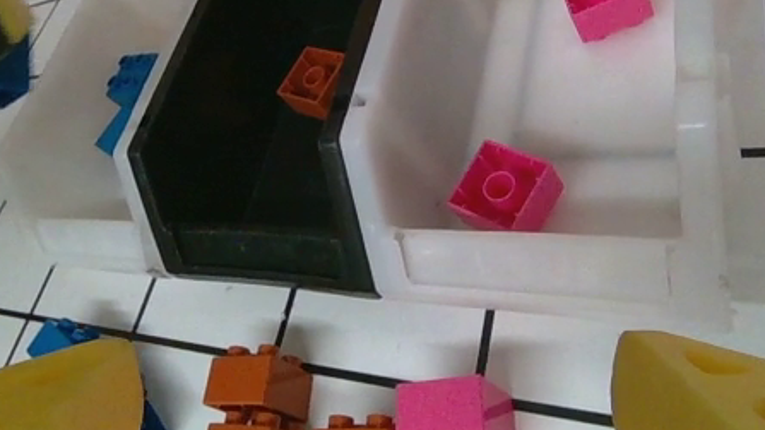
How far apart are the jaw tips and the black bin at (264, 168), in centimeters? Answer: 28.1
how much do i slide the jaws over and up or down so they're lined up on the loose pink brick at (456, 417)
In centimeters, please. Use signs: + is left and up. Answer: (-3.0, -11.0)
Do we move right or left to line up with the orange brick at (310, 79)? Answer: left
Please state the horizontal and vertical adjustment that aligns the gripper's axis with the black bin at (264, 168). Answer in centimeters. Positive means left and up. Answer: (5.4, -11.4)
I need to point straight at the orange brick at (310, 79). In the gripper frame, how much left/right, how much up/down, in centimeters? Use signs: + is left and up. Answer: (2.8, -6.8)
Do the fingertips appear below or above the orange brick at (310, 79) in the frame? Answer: below
